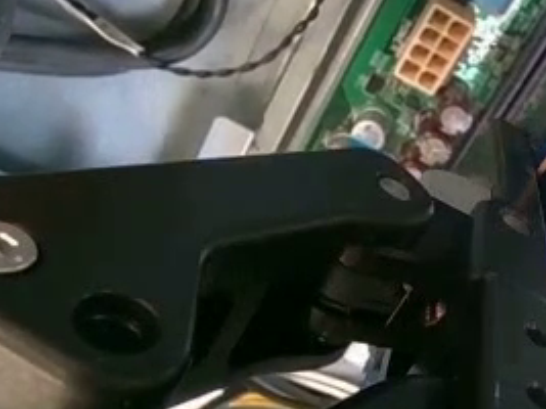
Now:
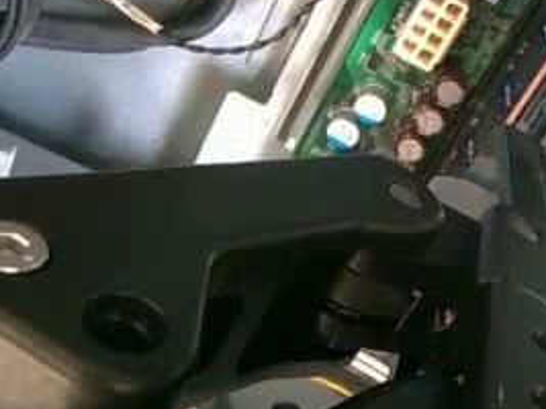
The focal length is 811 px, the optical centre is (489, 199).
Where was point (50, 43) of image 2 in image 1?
[22, 68]
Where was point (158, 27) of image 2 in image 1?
[139, 49]
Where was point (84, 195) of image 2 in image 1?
on the gripper
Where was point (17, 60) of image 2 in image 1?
out of view
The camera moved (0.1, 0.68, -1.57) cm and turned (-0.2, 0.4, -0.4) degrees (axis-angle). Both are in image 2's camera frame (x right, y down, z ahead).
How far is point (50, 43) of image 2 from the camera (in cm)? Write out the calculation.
Same point in image 1: (22, 68)
Lens distortion: small
Without the rotation = (22, 68) rotated by (0.2, -0.4, 0.4) degrees = (15, 61)
Parallax in x = 15 - 50 = -35 px
Pixels from centre = 15 - 489 = -474 px
Depth = (focal length * move right - pixels from centre * move ahead) / parallax = (811 * 0.1 - (-474) * (-1.57)) / (-35) = (81.1 - 744.18) / (-35) = -663.08 / (-35) = 18.9 cm
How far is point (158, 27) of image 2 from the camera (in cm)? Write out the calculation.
Same point in image 1: (139, 49)
Lens distortion: small
Without the rotation = (139, 49) rotated by (0.2, -0.4, 0.4) degrees = (133, 43)
Parallax in x = 133 - 158 = -25 px
Pixels from centre = 133 - 489 = -356 px
Depth = (focal length * move right - pixels from centre * move ahead) / parallax = (811 * 0.1 - (-356) * (-1.57)) / (-25) = (81.1 - 558.92) / (-25) = -477.82 / (-25) = 19.1 cm
